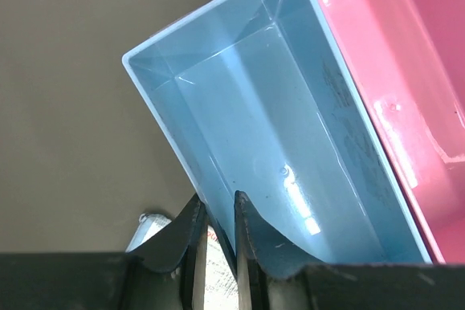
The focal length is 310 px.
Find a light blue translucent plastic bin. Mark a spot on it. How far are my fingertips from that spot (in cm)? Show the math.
Where the fingertips would meet: pixel (221, 200), depth ≈ 14.9 cm
Light blue translucent plastic bin: pixel (244, 83), depth ≈ 18.2 cm
Ahead = object depth − fingertip depth = 18.2 − 14.9 = 3.3 cm
Right of the fingertips ≈ 1.4 cm
Down from the fingertips ≈ -6.3 cm
Total distance = √(ahead² + right² + down²) = √(3.3² + 1.4² + (-6.3)²) = 7.2 cm
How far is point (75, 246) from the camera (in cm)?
21.7
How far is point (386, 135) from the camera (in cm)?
18.2
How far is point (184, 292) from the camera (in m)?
0.063
